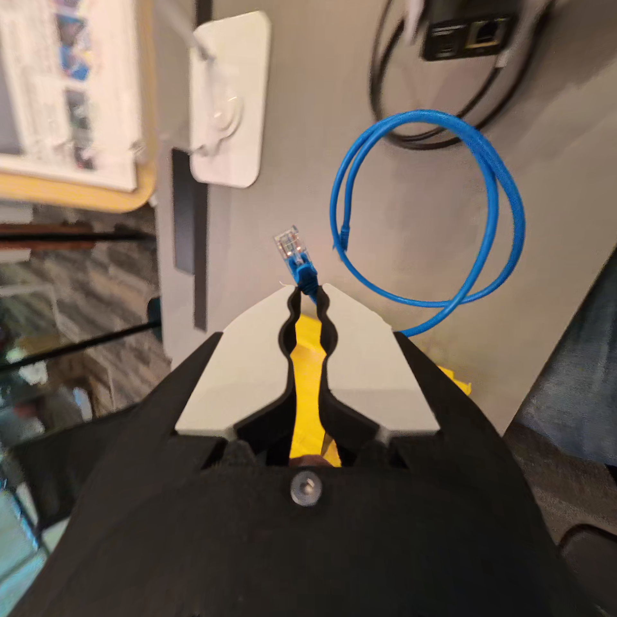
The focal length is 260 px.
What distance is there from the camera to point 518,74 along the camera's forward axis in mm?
247

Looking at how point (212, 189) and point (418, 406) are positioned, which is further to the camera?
point (212, 189)

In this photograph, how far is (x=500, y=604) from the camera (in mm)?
37

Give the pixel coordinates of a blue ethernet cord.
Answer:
[497,187]

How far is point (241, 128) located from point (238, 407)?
49.2cm

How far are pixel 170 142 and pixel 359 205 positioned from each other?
1.431 ft

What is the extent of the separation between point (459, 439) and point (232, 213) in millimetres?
505

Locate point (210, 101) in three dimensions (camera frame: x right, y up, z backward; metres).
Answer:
(-0.167, 0.351, -0.439)

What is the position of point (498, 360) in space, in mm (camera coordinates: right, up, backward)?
(232, -63, -317)

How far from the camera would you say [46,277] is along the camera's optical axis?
3.244 m

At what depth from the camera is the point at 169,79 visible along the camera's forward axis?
1.593ft

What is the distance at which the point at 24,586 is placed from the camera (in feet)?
11.285

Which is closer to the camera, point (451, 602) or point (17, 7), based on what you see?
point (451, 602)

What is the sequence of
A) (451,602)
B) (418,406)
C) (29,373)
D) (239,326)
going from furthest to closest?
(29,373) → (239,326) → (418,406) → (451,602)

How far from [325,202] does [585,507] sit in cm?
130.0

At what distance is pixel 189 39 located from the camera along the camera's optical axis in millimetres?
378

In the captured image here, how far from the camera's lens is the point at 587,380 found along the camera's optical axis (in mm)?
281

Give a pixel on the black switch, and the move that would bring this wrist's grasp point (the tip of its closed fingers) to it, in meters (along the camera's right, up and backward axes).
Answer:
(467, 33), offset (0.098, 0.159, -0.017)

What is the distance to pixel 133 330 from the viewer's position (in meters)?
1.730
